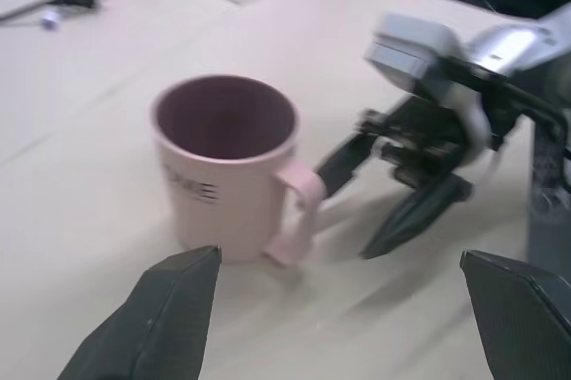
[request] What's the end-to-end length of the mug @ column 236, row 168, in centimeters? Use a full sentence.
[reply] Based on the photo, the length of the mug @ column 236, row 168 is estimated at 11 centimeters.
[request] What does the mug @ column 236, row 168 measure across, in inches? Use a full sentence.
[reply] The real-world width of the mug @ column 236, row 168 is close to 3 inches.
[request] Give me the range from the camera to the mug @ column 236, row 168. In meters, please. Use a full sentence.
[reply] The depth of the mug @ column 236, row 168 is 0.20 meters.
